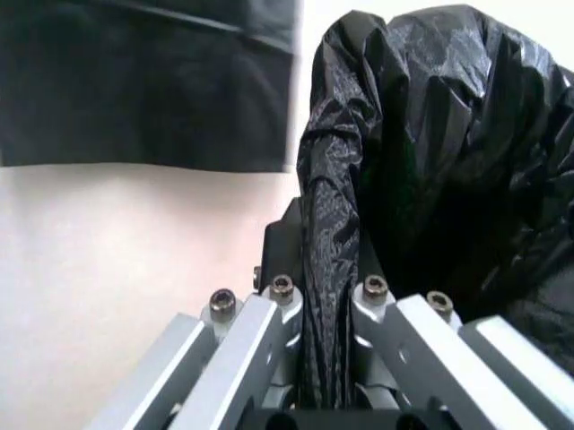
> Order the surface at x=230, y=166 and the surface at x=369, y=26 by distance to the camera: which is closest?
The surface at x=369, y=26 is closer to the camera.
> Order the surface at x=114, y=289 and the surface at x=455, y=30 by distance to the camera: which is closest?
The surface at x=455, y=30 is closer to the camera.
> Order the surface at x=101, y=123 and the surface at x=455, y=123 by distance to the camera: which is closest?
The surface at x=455, y=123 is closer to the camera.
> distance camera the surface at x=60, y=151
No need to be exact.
About 271 millimeters.
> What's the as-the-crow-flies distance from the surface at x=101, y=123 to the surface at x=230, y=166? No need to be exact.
I get 136 millimeters.
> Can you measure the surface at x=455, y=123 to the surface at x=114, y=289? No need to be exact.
The distance is about 371 millimeters.
